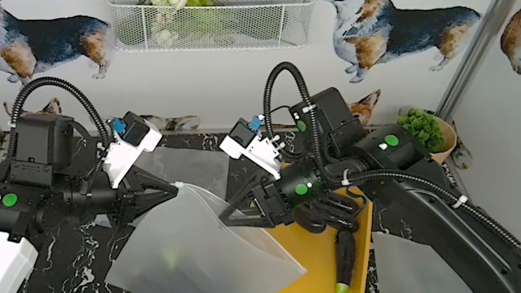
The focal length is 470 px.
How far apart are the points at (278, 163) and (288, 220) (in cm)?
8.8
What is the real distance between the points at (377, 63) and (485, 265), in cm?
77.9
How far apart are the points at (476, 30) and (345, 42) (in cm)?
29.1
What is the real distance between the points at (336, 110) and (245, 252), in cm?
23.0
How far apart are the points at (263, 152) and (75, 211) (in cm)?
26.0
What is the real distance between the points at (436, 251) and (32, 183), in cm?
46.0
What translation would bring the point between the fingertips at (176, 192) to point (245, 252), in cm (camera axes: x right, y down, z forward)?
9.9, 8.4, -1.2
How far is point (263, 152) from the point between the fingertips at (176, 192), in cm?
13.8
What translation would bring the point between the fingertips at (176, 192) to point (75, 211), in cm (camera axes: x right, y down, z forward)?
-12.1, 2.1, -8.4
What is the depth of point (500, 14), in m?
1.007
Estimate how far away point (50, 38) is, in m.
1.056
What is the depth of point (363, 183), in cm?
53.0
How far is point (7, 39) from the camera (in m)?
1.056
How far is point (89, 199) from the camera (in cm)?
58.2
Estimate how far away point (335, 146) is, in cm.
57.0
